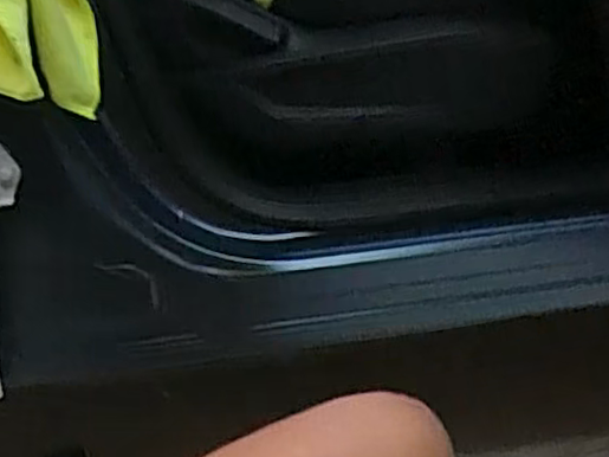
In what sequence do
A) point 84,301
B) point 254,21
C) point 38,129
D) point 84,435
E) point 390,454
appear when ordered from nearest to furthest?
point 390,454 < point 38,129 < point 84,301 < point 254,21 < point 84,435

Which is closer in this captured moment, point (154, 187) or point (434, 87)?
point (154, 187)

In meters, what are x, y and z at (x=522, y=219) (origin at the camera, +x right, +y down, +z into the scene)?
(0.272, -0.011, 0.948)

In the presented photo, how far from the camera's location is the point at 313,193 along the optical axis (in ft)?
3.27

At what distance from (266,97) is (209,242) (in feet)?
0.76

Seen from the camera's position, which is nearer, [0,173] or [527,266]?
[0,173]

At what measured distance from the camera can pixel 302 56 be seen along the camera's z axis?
1049mm

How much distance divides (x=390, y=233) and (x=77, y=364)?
16.28 inches

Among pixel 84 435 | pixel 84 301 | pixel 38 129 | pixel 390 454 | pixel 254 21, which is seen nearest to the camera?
pixel 390 454

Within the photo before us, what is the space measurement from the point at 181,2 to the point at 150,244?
1.027 ft

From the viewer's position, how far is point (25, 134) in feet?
2.71

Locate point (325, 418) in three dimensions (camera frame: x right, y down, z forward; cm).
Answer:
(1.5, 12.7, 53.4)

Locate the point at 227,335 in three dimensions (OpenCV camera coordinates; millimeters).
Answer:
(-87, 123, 928)

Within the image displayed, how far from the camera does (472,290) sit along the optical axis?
93.7cm

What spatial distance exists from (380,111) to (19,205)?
48.1 cm

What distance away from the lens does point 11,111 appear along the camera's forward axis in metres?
0.81

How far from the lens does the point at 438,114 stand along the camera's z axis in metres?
1.13

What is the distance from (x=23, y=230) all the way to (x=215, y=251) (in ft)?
0.68

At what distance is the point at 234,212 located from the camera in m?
0.94

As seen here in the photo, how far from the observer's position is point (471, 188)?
3.301 feet

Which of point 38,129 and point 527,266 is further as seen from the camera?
point 527,266

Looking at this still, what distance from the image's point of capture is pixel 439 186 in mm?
1013

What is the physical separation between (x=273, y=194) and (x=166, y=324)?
199 mm
